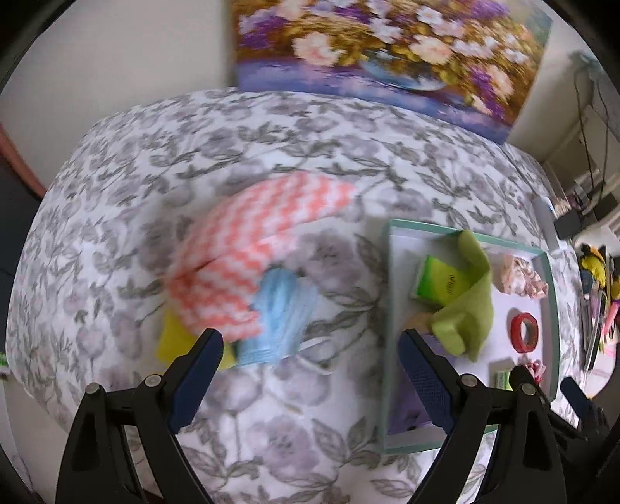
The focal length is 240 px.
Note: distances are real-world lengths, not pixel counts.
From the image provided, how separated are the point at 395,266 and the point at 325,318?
9.1 cm

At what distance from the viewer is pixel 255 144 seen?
30.2 centimetres

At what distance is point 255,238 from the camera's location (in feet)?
0.582

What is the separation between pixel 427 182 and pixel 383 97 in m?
0.208

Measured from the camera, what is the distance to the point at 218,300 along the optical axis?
0.180 m

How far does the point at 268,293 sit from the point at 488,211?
33.5 centimetres

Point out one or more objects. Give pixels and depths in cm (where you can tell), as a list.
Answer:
- blue cloth (280, 318): 20.1 cm
- tray (387, 310)
- pink chevron cloth (247, 256): 18.9 cm
- green cloth (465, 310): 17.4 cm
- floral-covered counter (193, 155): 29.6 cm

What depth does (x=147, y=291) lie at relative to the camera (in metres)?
0.222

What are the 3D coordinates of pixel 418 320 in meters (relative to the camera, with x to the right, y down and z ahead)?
(0.105, 0.052, 0.206)

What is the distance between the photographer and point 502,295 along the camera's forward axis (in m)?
0.231

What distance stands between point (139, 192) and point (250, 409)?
0.320 m

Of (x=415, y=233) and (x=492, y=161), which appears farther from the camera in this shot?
(x=492, y=161)

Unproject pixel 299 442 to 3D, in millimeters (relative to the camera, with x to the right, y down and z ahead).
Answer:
(-9, 164, 177)

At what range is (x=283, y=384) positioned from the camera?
0.198m

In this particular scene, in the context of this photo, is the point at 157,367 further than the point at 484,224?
No

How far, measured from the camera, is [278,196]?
18.3cm

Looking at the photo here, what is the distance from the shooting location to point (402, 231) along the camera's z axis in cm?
24.4

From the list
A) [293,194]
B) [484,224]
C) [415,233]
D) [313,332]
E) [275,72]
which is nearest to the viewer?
[293,194]
